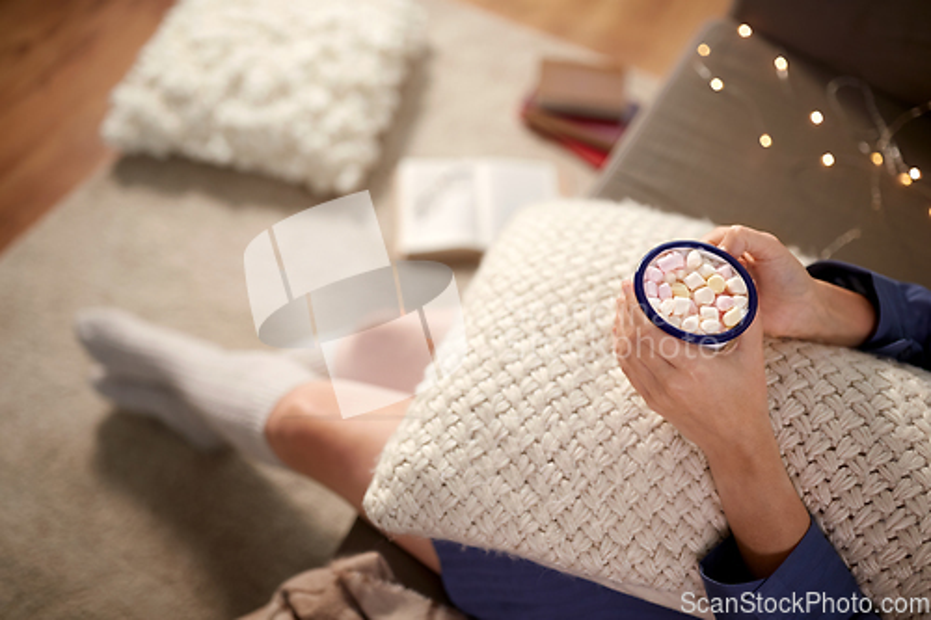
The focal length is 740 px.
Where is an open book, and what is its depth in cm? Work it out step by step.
Location: (464, 202)
Edges: (399, 222), (555, 174)
Size in the image = sqrt((555 - 399)^2 + (222 - 174)^2) = 163 px
True size: about 27.3 cm
Distance from the camera = focal length * true size / size in the image = 740 * 27.3 / 163 = 123.9 cm
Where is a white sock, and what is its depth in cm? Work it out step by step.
Location: (190, 378)
Edges: (77, 334), (270, 412)
Size in the image = sqrt((270 - 77)^2 + (412 - 334)^2) = 208 px
True size: about 27.6 cm
Distance from the camera = focal length * true size / size in the image = 740 * 27.6 / 208 = 98.2 cm
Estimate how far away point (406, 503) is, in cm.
65.3
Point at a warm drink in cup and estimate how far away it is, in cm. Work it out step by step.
Location: (695, 293)
Edges: (639, 267), (753, 319)
Size in the image = sqrt((753 - 639)^2 + (319 - 267)^2) = 125 px
True size: about 9.5 cm
Distance from the camera = focal length * true size / size in the image = 740 * 9.5 / 125 = 56.2 cm
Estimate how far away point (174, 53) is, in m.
1.272
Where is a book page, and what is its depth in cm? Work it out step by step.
Location: (438, 205)
Edges: (436, 161), (438, 250)
Size in the image = sqrt((438 - 436)^2 + (250 - 161)^2) = 89 px
True size: about 14.8 cm
Distance from the camera = focal length * true size / size in the image = 740 * 14.8 / 89 = 123.1 cm
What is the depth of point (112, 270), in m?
1.168
